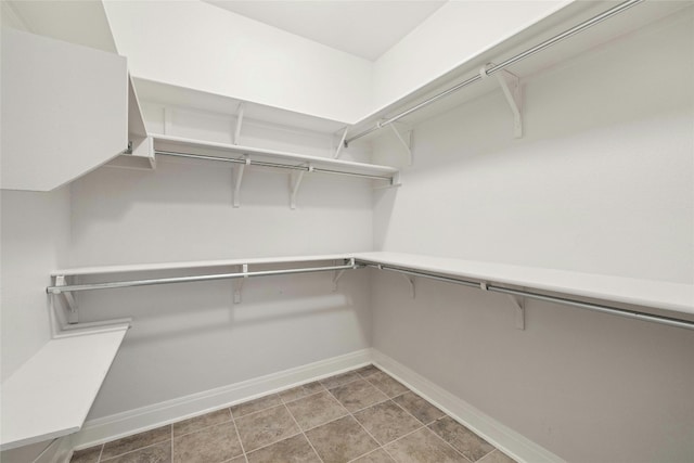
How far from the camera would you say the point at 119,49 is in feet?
5.96

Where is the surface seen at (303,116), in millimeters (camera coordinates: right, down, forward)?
(-331, -865, 2199)

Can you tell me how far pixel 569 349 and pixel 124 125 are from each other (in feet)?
7.05

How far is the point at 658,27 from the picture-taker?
1.18 m

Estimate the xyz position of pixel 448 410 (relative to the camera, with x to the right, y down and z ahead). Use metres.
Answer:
(0.71, 1.26, 2.05)

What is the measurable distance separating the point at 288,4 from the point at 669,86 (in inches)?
87.7

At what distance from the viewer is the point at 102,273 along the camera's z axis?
1738 millimetres

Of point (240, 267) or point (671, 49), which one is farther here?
point (240, 267)

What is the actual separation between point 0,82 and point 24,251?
739mm

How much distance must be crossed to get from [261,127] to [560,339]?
2.37 meters

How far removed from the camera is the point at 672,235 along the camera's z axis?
45.7 inches

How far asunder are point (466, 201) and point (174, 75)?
7.05 feet

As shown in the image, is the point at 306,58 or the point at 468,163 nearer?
the point at 468,163

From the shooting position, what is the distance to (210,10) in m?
2.10

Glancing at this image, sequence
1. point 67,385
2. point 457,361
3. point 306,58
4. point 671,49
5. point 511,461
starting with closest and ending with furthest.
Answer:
1. point 67,385
2. point 671,49
3. point 511,461
4. point 457,361
5. point 306,58

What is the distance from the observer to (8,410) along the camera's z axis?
81cm

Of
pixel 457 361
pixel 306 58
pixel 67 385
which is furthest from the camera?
pixel 306 58

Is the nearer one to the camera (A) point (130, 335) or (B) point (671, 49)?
(B) point (671, 49)

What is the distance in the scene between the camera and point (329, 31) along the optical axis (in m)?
2.43

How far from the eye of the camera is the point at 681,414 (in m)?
1.14

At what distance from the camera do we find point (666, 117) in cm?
118

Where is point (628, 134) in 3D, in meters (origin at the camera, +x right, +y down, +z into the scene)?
(1.22, -0.42, 1.27)

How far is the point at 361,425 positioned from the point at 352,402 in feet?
0.85
